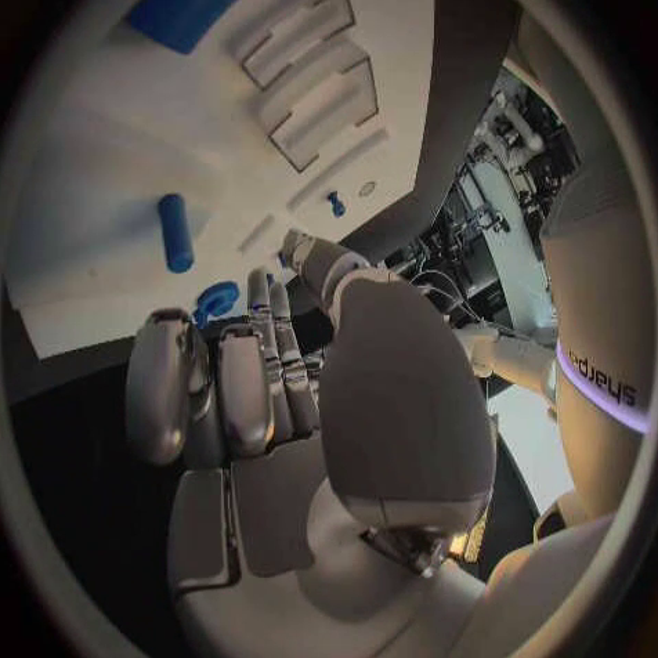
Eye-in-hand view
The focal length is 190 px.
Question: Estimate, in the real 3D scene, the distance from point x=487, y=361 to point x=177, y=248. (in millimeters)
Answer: 601 millimeters

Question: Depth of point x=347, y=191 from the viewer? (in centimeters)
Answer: 18.2 centimeters

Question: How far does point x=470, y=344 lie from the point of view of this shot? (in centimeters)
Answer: 41.0 centimeters

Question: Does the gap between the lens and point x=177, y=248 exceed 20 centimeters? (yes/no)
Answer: no

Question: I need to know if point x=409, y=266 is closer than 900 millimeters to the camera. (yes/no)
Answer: no

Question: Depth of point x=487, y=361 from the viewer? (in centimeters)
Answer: 39.0 centimeters

